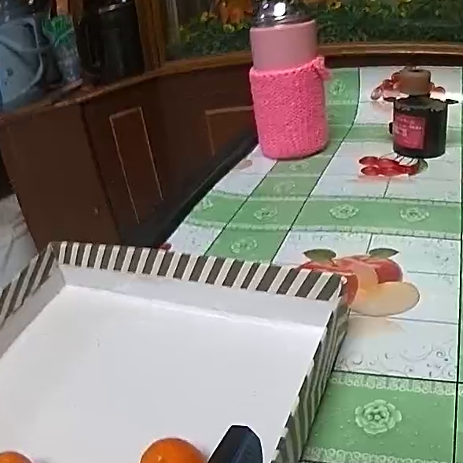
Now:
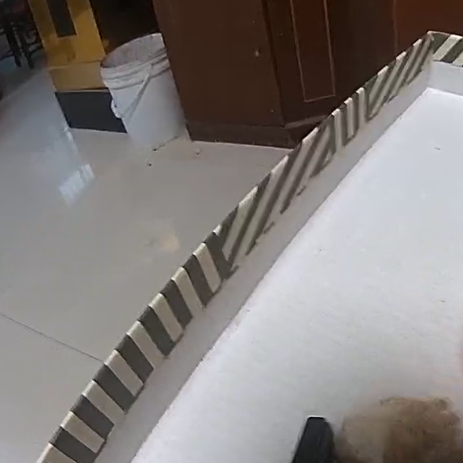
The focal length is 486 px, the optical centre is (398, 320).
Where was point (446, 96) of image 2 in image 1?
[76, 290]
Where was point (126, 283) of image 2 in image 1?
hidden
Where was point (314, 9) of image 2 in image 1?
[141, 161]
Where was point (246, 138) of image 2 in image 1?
hidden
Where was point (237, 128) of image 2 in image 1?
hidden
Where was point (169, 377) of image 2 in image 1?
out of view
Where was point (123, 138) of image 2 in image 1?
hidden
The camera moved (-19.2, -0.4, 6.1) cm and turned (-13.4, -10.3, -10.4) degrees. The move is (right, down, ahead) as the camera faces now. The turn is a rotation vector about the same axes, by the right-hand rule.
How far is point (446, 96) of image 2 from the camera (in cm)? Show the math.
Same point in image 1: (76, 290)
Lens distortion: too large to triangulate
Depth ~ 25.3 cm
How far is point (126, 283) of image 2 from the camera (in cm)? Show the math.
Same point in image 1: hidden, so can't triangulate
Depth ~ 119.2 cm
